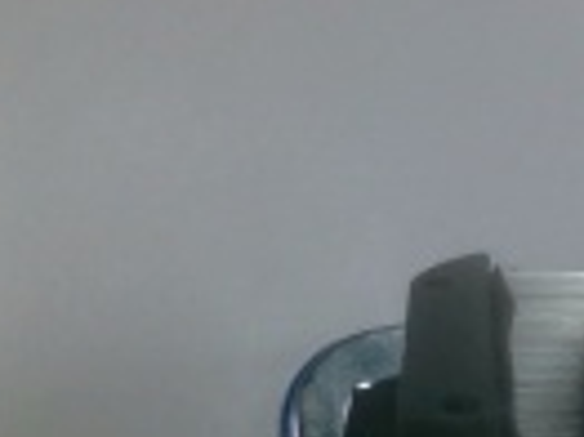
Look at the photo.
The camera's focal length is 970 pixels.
The distance from the camera to the point at column 242, row 42 is 20.5 cm.
The distance from the camera to the point at column 51, row 314 is 17.8 cm.
The distance from the camera to the point at column 349, row 332 is 17.0 cm.
The distance from the camera to the point at column 568, row 296 is 9.7 cm.
The distance from the camera to the point at column 78, row 243 is 18.5 cm.
The distance from the camera to the point at column 193, row 399 is 16.7 cm.
From where the picture was taken, the point at column 287, row 376 is about 16.7 cm away.
Between the point at column 193, row 399 and the point at column 51, row 314, the distance is 3.1 cm.
